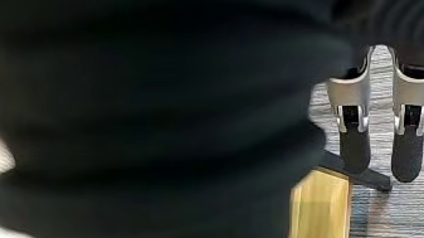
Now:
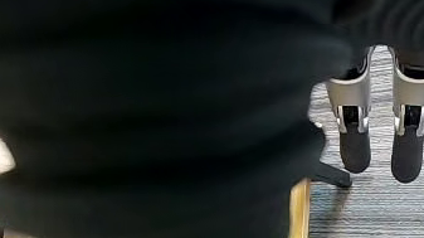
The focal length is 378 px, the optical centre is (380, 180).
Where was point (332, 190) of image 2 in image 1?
[372, 194]
